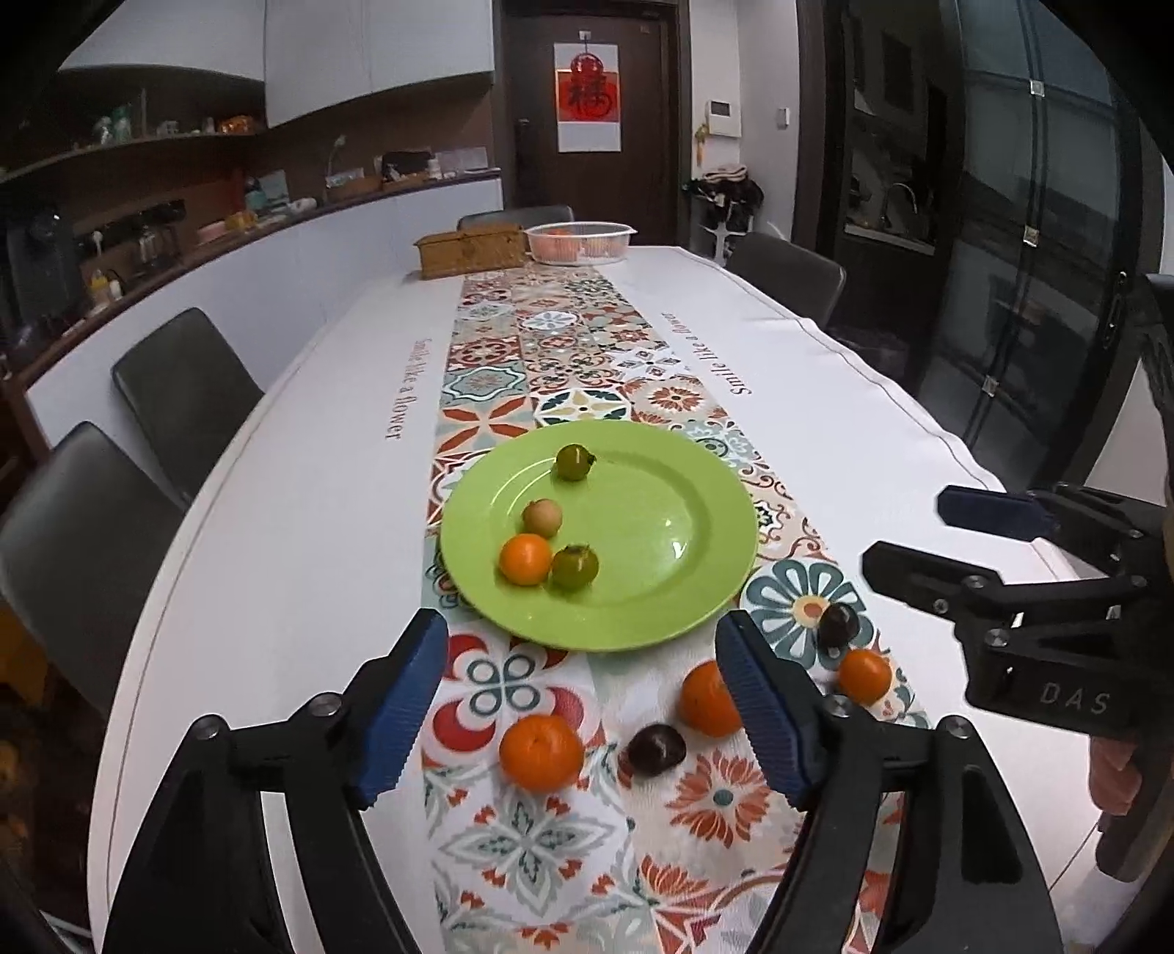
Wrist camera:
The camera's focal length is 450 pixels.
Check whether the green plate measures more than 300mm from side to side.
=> no
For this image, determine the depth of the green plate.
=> Depth: 315mm.
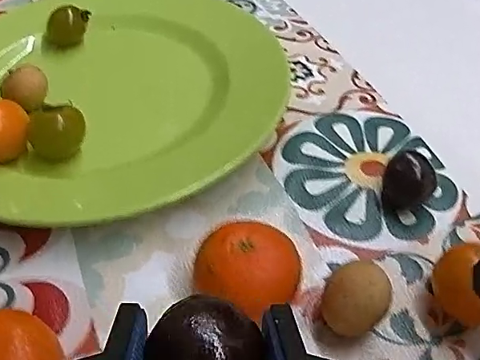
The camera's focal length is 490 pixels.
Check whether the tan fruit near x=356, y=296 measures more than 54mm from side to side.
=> no
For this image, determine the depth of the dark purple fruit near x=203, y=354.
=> Depth: 106mm.
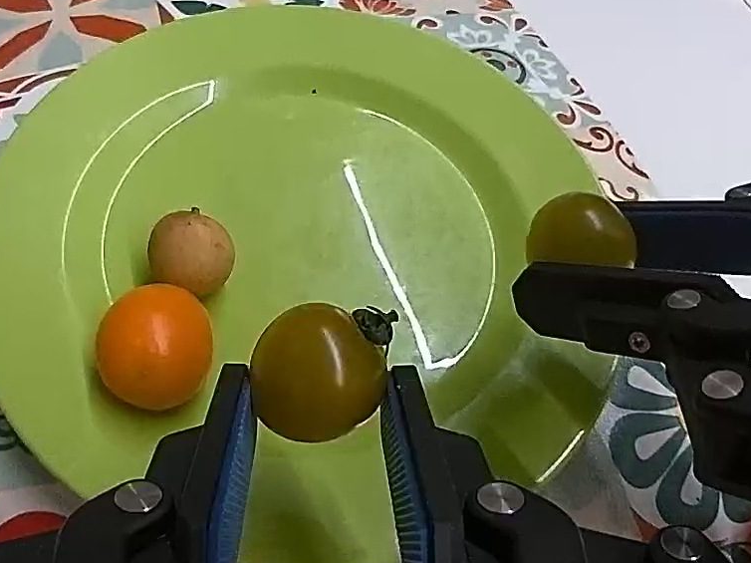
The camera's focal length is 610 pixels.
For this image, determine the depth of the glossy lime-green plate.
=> Depth: 241mm.
